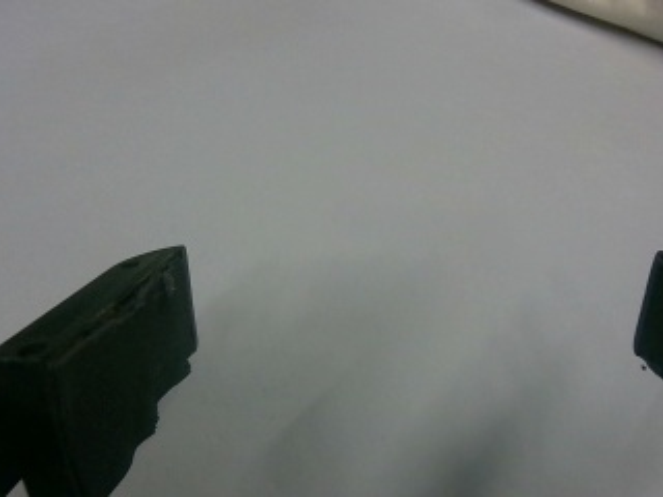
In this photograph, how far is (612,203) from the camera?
0.17 m

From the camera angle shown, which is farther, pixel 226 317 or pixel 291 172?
pixel 291 172

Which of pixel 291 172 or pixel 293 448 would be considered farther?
pixel 291 172

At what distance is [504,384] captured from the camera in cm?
12.9

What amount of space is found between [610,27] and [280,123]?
0.680ft

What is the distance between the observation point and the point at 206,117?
20.7cm

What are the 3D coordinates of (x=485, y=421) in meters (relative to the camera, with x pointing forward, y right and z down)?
(0.123, 0.044, 0.049)

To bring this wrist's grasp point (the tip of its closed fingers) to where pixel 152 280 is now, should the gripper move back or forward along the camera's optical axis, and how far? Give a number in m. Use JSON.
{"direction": "back", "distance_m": 0.035}

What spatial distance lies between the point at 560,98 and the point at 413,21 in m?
0.10

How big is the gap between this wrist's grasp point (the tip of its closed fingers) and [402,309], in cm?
3.6

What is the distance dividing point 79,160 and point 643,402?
0.722 feet

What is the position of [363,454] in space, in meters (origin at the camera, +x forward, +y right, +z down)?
(0.120, 0.009, 0.055)

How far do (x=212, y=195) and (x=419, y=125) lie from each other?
0.310 ft

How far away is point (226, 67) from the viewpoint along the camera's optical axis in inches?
9.02

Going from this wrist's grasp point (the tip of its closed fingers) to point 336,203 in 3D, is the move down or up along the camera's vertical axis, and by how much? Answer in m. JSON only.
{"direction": "up", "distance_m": 0.025}

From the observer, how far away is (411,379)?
0.13 m

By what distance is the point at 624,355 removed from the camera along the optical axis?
133mm

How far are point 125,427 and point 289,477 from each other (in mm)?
61

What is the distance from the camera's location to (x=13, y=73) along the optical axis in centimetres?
22.8

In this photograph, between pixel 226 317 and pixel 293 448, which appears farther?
pixel 226 317

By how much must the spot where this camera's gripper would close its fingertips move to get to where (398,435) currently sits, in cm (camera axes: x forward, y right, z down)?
(1.0, -0.2, 4.4)

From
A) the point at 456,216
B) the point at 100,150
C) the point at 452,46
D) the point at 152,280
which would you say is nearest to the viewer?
the point at 152,280

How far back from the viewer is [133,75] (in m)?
0.23

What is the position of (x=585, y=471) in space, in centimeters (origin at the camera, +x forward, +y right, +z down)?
(11.4, 6.8, 6.0)

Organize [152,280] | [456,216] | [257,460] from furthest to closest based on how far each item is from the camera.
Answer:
1. [456,216]
2. [257,460]
3. [152,280]

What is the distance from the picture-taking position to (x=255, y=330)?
0.469ft

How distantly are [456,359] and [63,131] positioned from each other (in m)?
0.19
